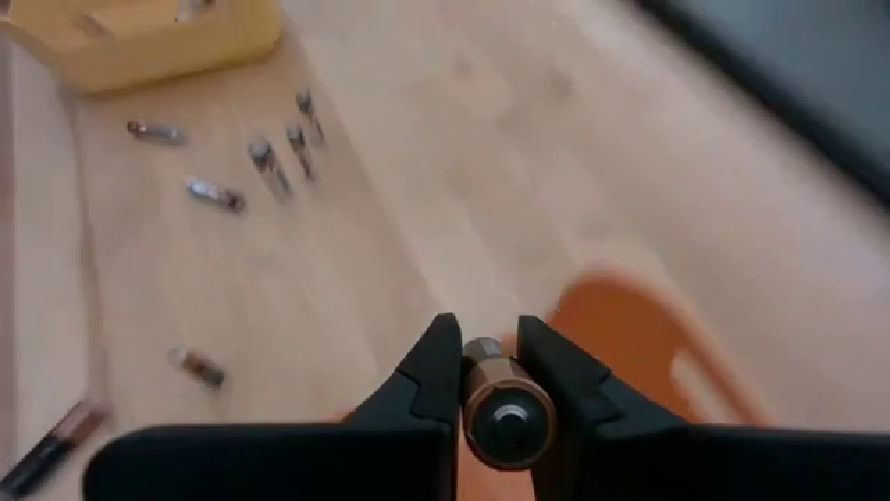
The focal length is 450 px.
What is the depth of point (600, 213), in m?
0.303
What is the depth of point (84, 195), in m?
0.315
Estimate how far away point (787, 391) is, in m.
0.243
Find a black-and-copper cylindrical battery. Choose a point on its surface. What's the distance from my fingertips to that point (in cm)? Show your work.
Where the fingertips would meet: at (492, 329), depth ≈ 10.9 cm
Black-and-copper cylindrical battery: at (508, 405), depth ≈ 7.1 cm
Forward = object depth - fingertip depth = 7.1 - 10.9 = -3.8 cm
Right of the fingertips ≈ -0.1 cm
Down from the fingertips ≈ 0.5 cm
Total distance = √(forward² + right² + down²) = √((-3.8)² + (-0.1)² + 0.5²) = 3.8 cm
